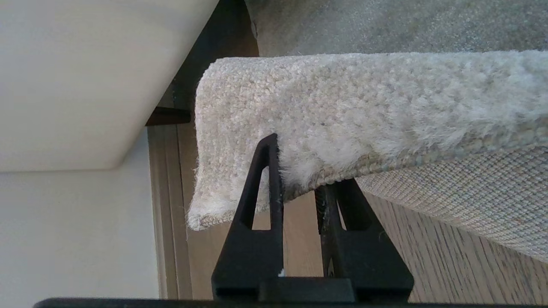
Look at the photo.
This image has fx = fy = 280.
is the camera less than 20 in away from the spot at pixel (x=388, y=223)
yep
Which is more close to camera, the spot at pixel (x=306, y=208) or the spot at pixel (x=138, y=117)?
the spot at pixel (x=306, y=208)
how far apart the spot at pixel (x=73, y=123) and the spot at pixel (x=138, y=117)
about 3.9 in
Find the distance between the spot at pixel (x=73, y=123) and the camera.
about 18.1 in
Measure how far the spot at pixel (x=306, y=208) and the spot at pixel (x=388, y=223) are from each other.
about 4.9 in
